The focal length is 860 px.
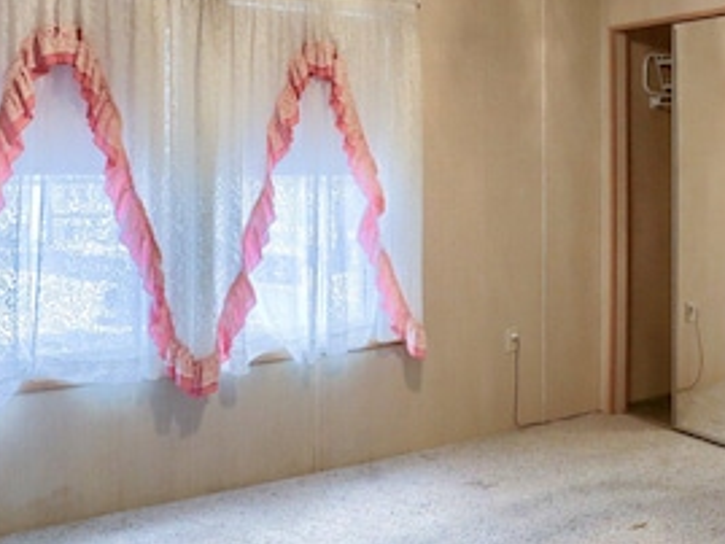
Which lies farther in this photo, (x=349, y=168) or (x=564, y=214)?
(x=564, y=214)

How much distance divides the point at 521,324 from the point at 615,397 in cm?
73

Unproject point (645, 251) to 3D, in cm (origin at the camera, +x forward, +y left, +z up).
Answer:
(455, -155, 11)

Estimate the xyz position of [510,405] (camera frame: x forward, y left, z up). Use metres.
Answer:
(4.35, -0.76, -0.66)

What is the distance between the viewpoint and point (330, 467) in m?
3.91

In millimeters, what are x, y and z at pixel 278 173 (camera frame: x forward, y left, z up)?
(3601, 332, 415)

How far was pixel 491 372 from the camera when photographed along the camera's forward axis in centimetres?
427

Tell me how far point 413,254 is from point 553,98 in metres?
1.20

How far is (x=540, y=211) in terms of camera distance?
434cm

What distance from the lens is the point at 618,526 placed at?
10.4 feet

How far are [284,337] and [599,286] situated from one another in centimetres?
183

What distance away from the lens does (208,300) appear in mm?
3499

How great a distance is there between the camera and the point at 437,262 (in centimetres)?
408

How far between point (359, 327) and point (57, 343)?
3.96ft

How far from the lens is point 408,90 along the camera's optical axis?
3809 millimetres

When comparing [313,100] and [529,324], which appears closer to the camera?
[313,100]

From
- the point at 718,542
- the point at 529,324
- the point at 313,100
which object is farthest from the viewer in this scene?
the point at 529,324

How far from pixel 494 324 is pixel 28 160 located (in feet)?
7.28

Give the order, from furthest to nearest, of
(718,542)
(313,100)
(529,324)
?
(529,324) > (313,100) > (718,542)

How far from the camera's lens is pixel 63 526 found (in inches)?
135

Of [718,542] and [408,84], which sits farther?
[408,84]

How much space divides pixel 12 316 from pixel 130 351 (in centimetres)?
43

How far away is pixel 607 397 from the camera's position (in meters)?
4.60
